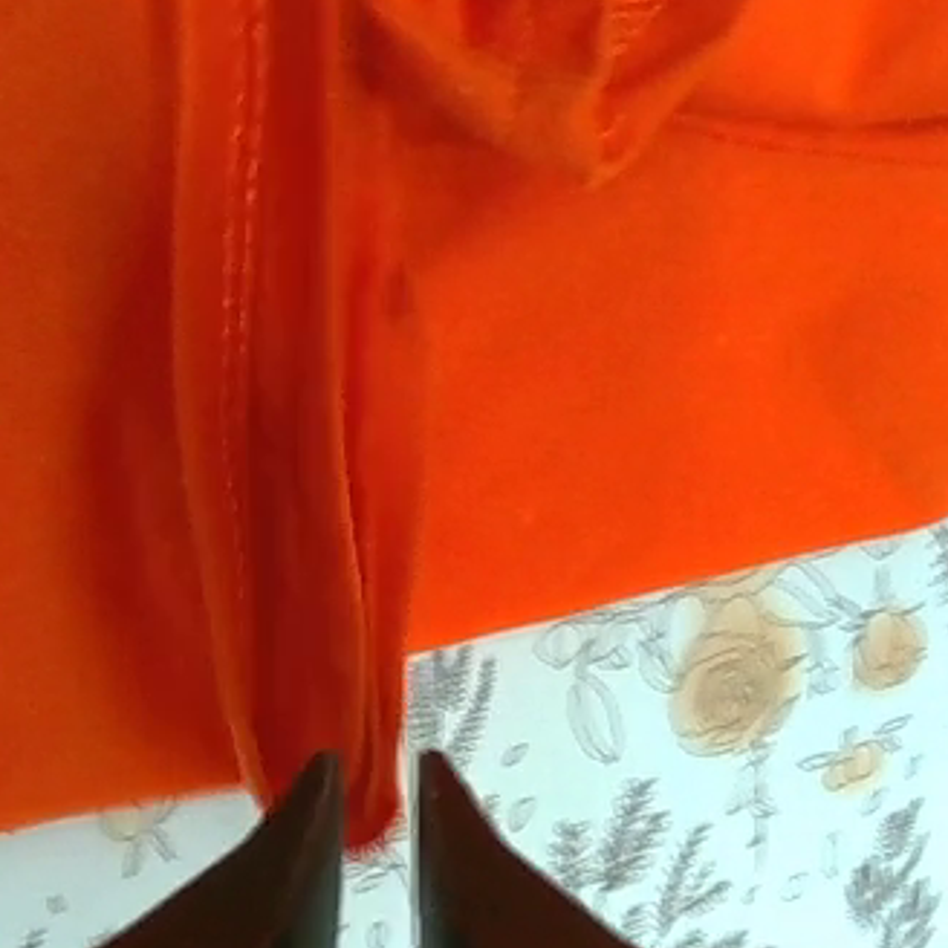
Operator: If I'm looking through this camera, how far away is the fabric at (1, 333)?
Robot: ~15.9 cm.
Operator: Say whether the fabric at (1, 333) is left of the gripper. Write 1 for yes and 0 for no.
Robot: 1
